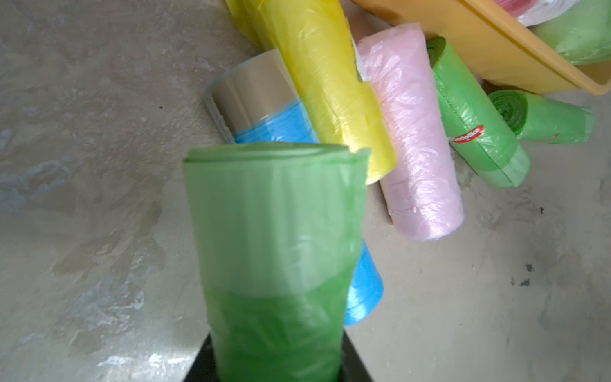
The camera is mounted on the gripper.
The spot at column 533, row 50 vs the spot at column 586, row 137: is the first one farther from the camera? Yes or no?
no
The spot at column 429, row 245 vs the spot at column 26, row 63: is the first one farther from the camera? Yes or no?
yes
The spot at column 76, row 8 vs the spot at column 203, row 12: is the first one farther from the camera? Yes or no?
no
